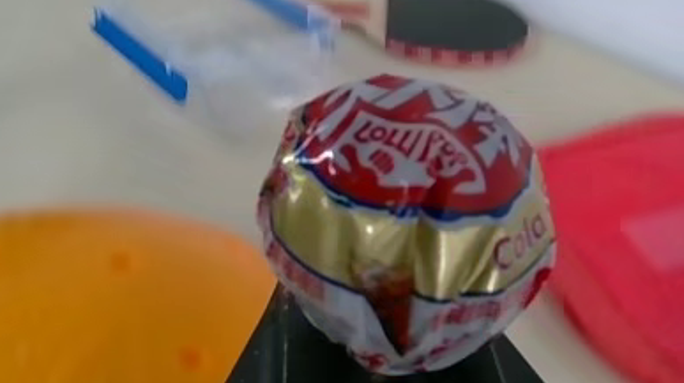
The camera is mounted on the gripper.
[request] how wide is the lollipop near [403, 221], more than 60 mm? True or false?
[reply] false
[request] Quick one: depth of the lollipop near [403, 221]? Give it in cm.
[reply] 6.0 cm
